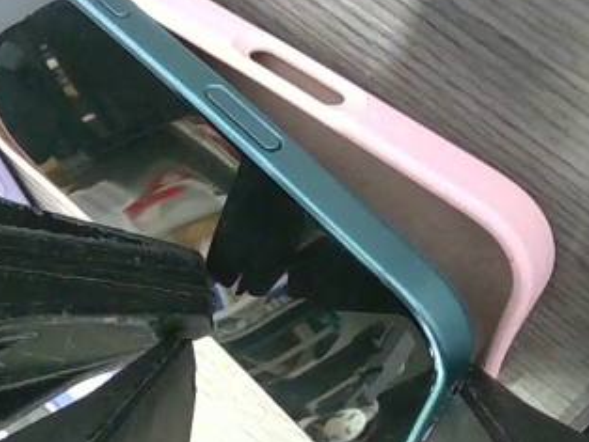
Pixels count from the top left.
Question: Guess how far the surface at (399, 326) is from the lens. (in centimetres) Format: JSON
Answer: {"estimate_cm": 11.2}

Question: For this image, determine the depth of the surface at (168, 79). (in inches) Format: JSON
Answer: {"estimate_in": 4.9}

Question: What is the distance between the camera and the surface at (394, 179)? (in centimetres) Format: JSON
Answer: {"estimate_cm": 11.4}

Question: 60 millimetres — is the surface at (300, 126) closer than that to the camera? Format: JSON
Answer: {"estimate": false}

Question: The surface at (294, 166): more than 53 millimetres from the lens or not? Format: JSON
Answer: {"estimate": true}

